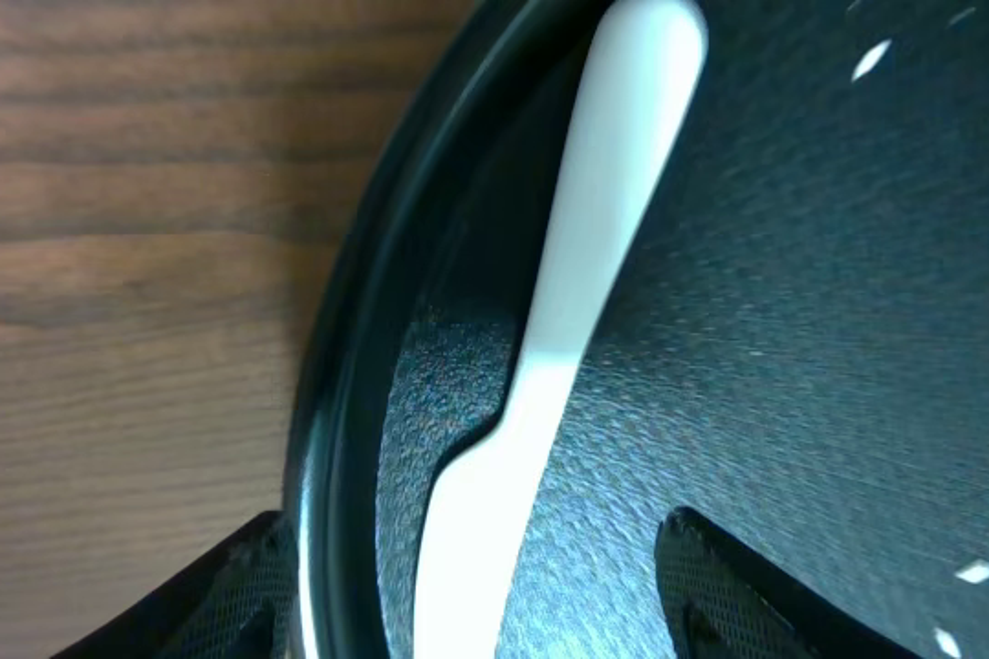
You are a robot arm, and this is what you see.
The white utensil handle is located 9.4 centimeters from the end effector's fingertips.
